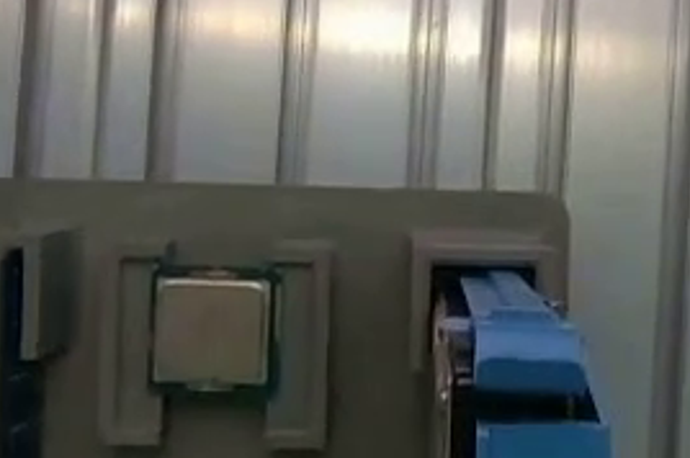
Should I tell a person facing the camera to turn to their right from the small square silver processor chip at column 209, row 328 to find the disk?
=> no
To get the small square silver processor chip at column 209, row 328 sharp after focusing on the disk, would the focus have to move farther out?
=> yes
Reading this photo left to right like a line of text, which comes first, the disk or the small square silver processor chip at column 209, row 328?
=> the small square silver processor chip
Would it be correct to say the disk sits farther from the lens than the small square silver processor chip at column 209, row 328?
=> no
